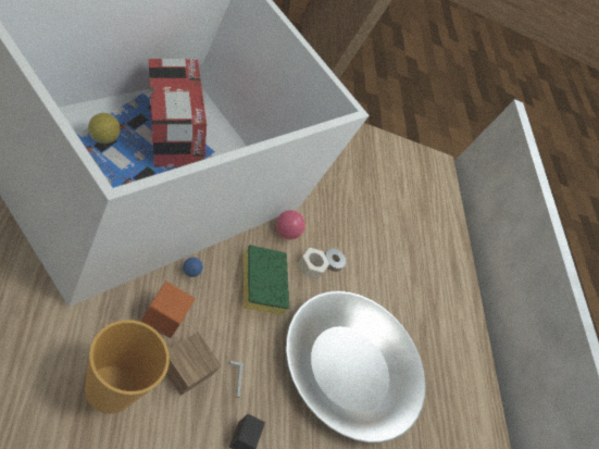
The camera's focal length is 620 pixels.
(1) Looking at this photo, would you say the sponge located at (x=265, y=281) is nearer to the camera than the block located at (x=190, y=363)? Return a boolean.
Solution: false
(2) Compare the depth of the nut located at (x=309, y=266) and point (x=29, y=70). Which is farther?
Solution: That's the nut located at (x=309, y=266).
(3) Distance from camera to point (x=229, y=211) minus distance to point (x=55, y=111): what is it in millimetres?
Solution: Roughly 201 millimeters.
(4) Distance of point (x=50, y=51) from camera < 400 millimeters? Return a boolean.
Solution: false
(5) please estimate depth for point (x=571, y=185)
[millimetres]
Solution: About 2745 millimeters.
